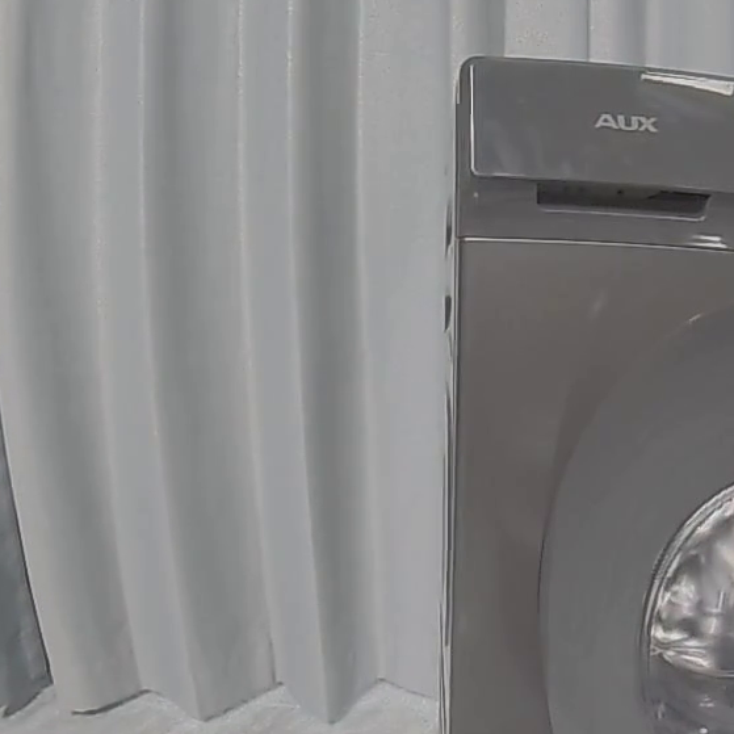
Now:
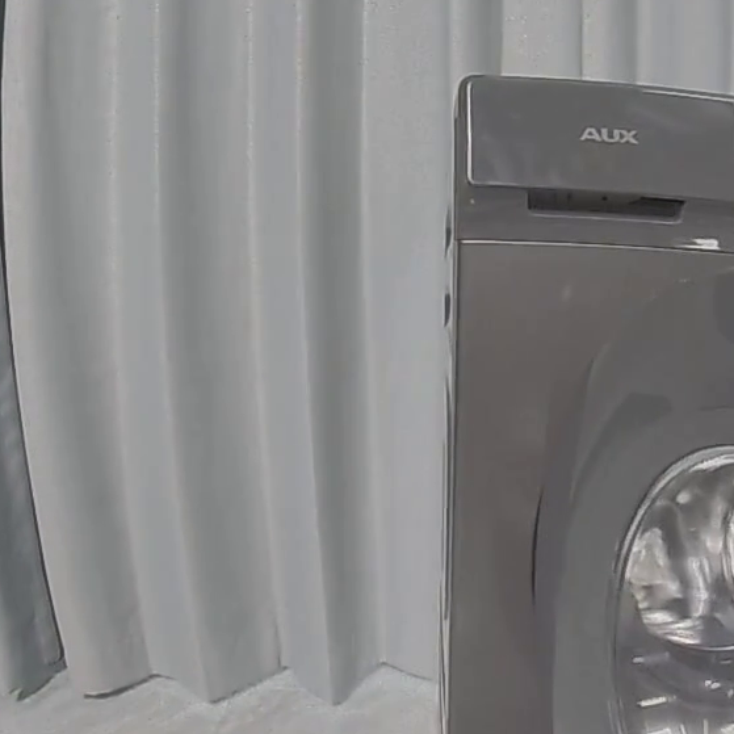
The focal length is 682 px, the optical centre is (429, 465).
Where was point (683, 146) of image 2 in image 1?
[706, 135]
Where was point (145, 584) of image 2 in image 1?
[133, 598]
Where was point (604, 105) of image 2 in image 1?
[620, 90]
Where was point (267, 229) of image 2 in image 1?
[258, 227]
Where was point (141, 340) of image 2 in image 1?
[127, 345]
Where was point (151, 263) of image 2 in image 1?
[137, 263]
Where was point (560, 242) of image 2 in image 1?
[572, 240]
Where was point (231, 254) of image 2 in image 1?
[221, 253]
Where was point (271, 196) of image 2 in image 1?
[262, 193]
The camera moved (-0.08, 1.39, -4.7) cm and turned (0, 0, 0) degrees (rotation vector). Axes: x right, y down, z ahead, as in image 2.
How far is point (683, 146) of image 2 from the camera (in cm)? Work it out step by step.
Match in image 1: (706, 135)
Lens distortion: too large to triangulate
Depth ~ 47.3 cm
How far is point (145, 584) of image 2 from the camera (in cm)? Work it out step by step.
Match in image 1: (133, 598)
Lens distortion: too large to triangulate
Depth ~ 109.0 cm
